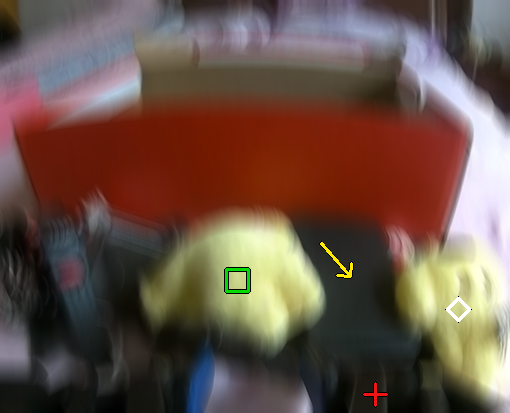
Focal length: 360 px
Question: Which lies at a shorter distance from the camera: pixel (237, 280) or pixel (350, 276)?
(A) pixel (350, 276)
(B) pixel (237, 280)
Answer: (B) pixel (237, 280)

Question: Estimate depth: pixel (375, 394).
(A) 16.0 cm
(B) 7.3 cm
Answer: (B) 7.3 cm

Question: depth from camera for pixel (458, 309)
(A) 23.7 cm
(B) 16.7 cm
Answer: (B) 16.7 cm

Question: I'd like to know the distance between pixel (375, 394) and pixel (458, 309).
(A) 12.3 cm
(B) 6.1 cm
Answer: (A) 12.3 cm

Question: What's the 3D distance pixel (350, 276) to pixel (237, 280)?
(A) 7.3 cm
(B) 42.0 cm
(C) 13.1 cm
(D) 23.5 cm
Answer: (A) 7.3 cm

